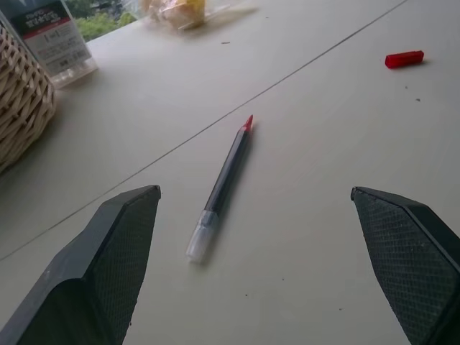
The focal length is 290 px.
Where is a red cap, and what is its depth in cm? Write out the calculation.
Pixel: (411, 57)
Edges: (385, 62), (422, 56)
Size in the image = sqrt((422 - 385)^2 + (62 - 56)^2) = 37 px
True size ≈ 3.1 cm
Depth = focal length * true size / size in the image = 290 * 3.1 / 37 = 24.3 cm
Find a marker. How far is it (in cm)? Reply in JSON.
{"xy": [206, 226], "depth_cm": 16.5}
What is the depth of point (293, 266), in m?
0.142
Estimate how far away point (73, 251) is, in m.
0.062
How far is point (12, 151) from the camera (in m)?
0.235
